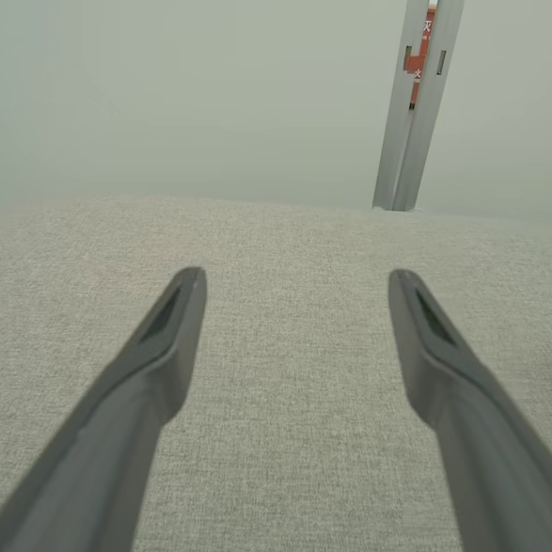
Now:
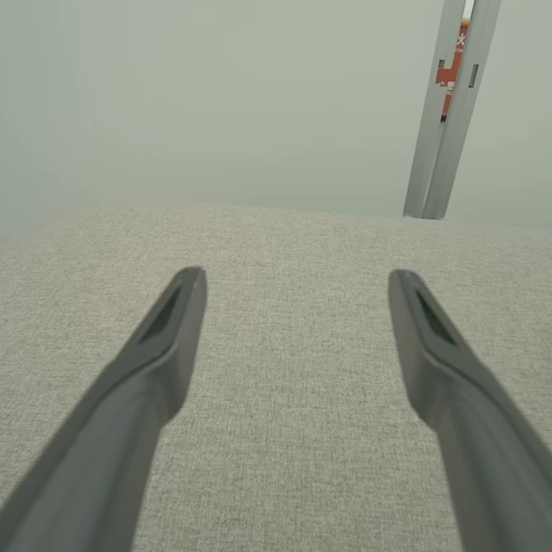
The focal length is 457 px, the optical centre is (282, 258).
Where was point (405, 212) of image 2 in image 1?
[375, 202]
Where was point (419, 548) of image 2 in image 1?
out of view
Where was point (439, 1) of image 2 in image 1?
out of view
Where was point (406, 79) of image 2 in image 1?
[372, 66]
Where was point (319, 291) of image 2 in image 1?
[268, 291]
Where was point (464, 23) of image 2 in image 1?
[430, 10]
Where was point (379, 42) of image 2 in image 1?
[344, 28]
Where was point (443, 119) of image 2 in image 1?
[411, 107]
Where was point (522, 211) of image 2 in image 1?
[491, 201]
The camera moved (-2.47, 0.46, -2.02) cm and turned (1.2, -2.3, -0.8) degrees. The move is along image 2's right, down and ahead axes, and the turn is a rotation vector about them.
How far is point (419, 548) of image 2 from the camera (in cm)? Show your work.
Match in image 1: out of view, so can't triangulate
Estimated depth ≈ 19.6 cm
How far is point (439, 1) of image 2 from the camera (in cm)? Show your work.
Match in image 1: out of view, so can't triangulate
Estimated depth ≈ 64.7 cm
